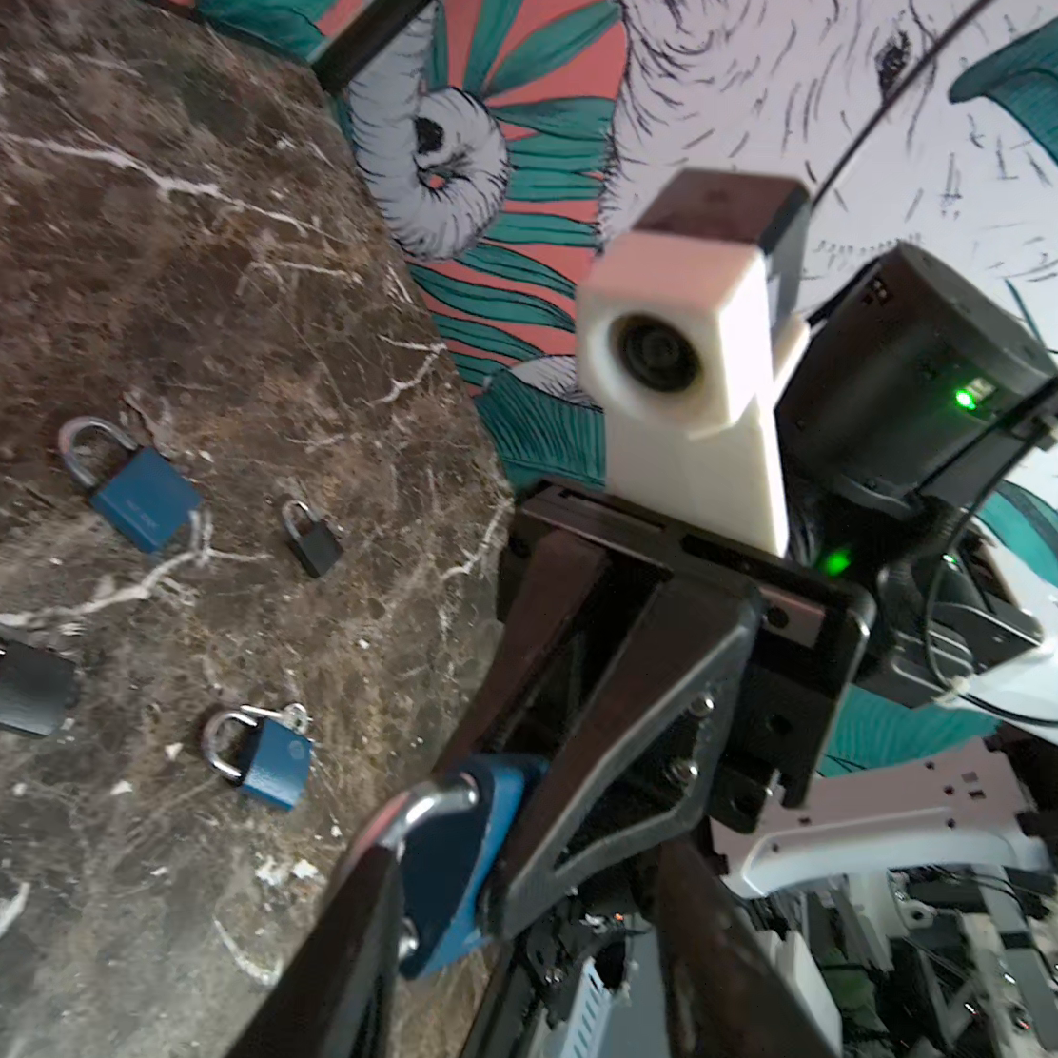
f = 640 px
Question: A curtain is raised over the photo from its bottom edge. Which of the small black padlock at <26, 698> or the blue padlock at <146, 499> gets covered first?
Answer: The small black padlock

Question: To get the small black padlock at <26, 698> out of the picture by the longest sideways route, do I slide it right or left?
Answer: Right

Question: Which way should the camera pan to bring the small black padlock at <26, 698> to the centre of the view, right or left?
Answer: Left

